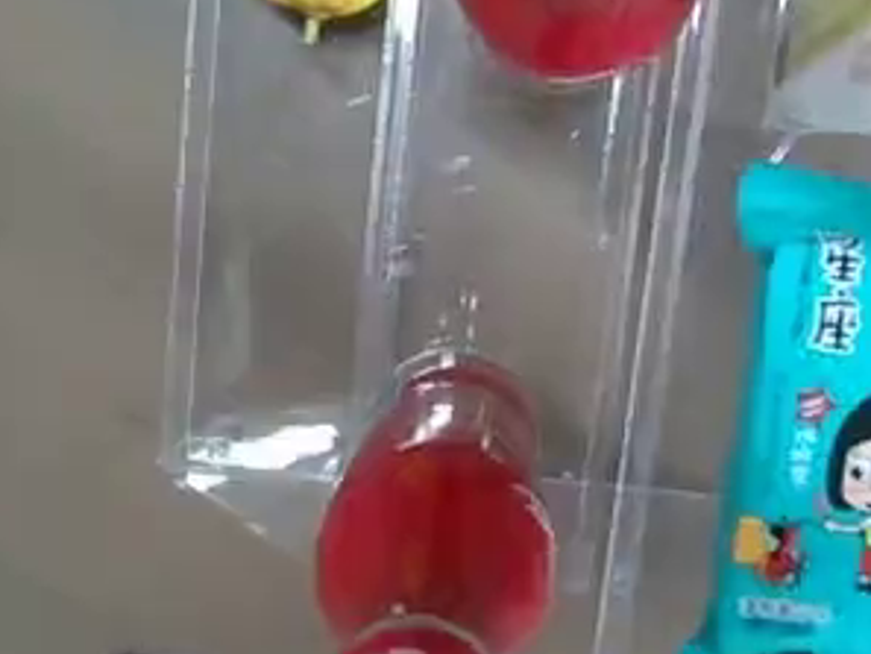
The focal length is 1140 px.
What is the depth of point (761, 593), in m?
0.248
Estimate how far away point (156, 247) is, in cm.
41.5
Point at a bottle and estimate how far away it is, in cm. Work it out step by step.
Location: (435, 552)
Edges: (318, 592), (549, 592)
Apparent size = 549 - 318 = 231 px
Actual size ≈ 4.8 cm
Distance from the camera = focal length * actual size / apparent size = 1140 * 4.8 / 231 = 23.7 cm
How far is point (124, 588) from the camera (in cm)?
43.7
